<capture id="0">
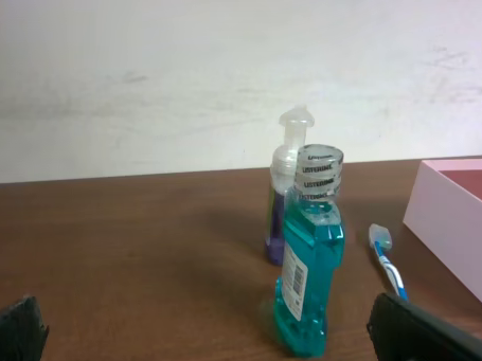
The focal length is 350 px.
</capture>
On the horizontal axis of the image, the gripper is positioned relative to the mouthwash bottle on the left.
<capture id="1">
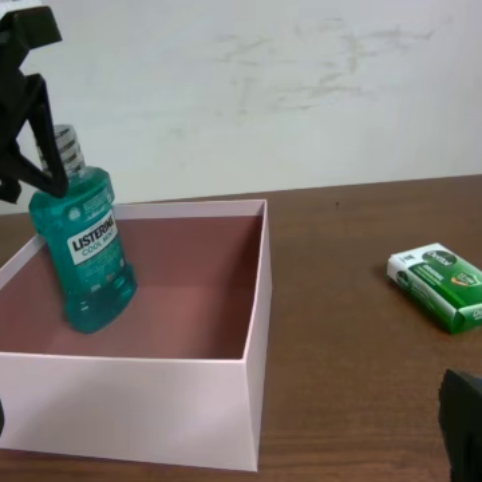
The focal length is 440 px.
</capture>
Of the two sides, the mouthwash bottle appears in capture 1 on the left.
